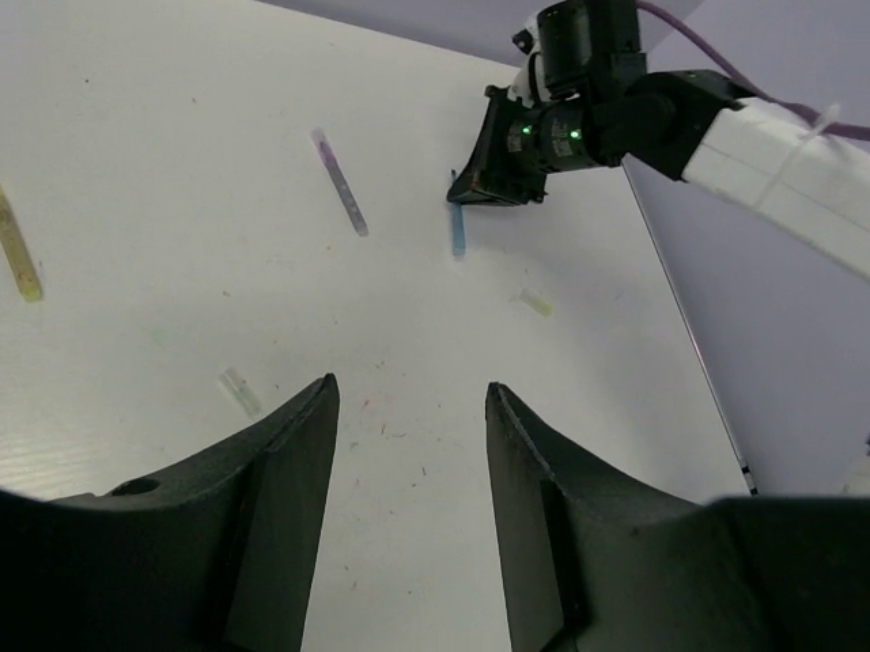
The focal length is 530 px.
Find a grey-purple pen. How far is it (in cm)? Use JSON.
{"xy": [340, 184], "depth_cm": 53.3}
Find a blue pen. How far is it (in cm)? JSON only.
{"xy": [456, 231], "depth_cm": 59.0}
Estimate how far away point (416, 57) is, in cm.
66.2
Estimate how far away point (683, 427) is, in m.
0.66
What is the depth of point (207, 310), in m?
0.43
